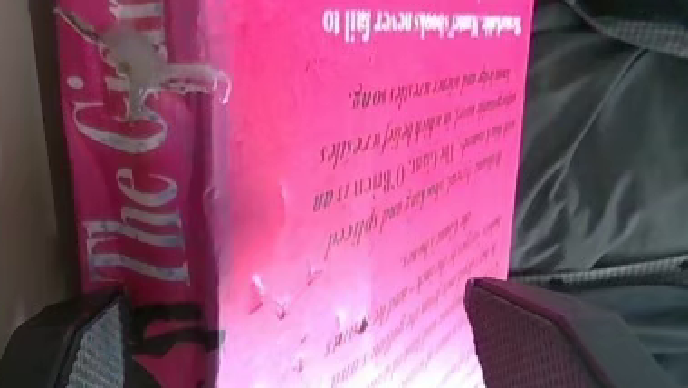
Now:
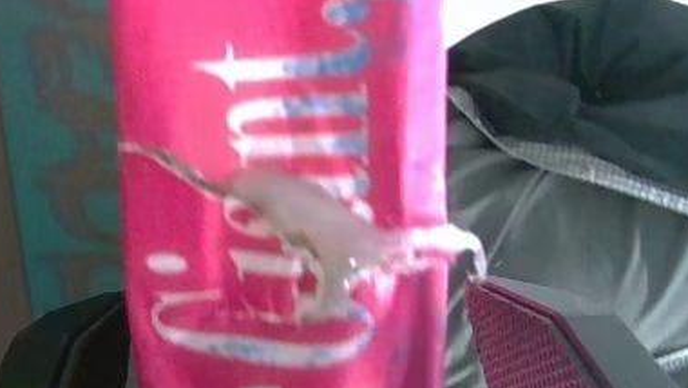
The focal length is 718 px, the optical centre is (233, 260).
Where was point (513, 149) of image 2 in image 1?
[609, 29]
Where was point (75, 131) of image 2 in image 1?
hidden
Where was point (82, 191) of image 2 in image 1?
hidden
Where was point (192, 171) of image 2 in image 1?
moved
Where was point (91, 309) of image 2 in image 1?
on the gripper
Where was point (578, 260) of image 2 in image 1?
[672, 139]
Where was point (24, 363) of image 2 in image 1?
on the gripper
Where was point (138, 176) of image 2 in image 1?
moved
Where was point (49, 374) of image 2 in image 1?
on the gripper
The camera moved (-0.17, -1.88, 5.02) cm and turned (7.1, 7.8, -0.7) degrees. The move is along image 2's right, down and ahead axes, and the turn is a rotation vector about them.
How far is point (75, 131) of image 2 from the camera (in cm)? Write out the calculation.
In image 1: hidden, so can't triangulate
Depth ≈ 10.7 cm
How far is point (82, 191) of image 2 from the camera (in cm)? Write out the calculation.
In image 1: hidden, so can't triangulate
Depth ≈ 10.9 cm
